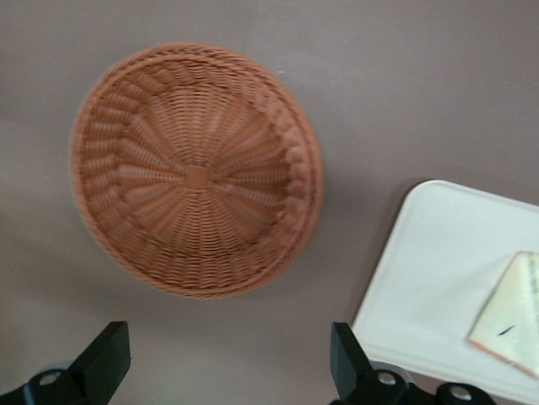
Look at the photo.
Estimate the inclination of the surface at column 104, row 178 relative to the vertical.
33°
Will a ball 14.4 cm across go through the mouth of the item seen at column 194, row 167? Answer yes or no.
yes
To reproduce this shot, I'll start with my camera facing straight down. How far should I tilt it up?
16°
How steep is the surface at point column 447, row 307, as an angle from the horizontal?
0°
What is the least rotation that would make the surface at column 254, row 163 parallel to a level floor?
3°
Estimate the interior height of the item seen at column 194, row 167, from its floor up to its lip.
4.8 cm
